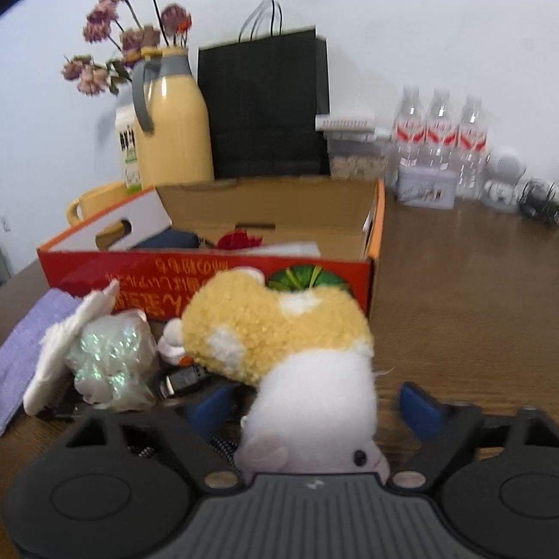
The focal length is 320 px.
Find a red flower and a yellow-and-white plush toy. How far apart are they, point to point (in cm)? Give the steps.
Red flower: pixel (238, 240), depth ≈ 30.4 cm
Yellow-and-white plush toy: pixel (299, 353), depth ≈ 12.9 cm
Difference in the image plane ≈ 11.1 cm
Depth difference = 30.4 − 12.9 = 17.5 cm
Total distance = √(difference in the image plane² + depth difference²) = √(11.1² + 17.5²) = 20.7 cm
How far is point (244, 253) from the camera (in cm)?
18.5
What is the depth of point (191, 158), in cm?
46.9
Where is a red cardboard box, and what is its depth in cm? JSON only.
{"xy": [180, 268], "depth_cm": 20.1}
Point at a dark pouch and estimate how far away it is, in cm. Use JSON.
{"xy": [170, 239], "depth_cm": 32.9}
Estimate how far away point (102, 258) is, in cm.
21.0
